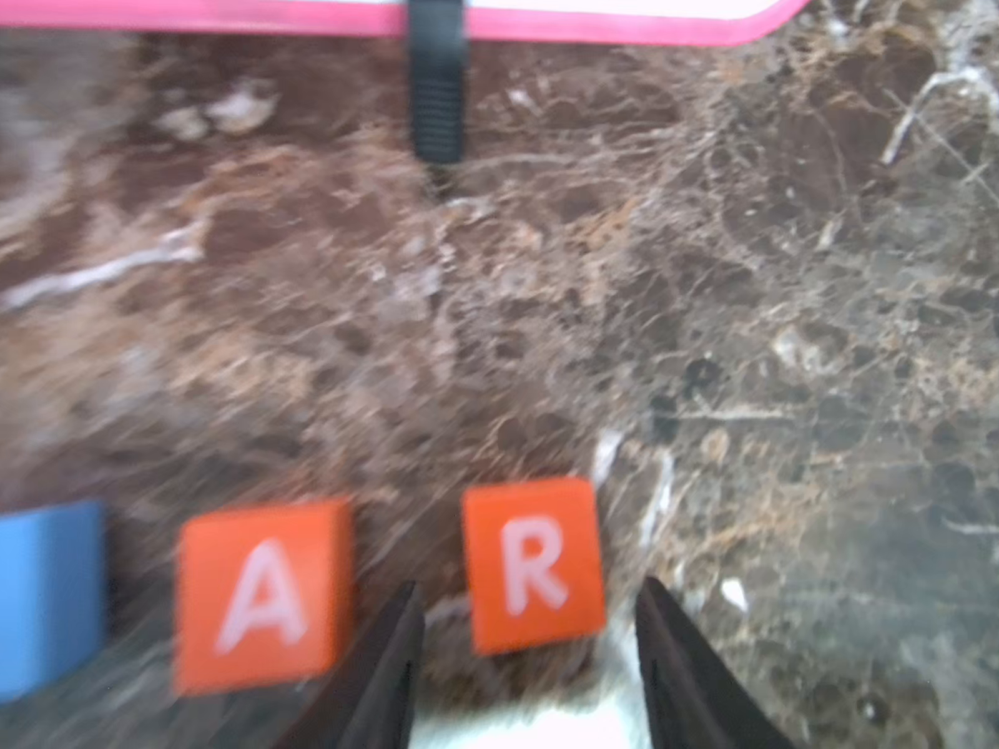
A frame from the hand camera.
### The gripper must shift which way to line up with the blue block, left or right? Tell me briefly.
My answer: left.

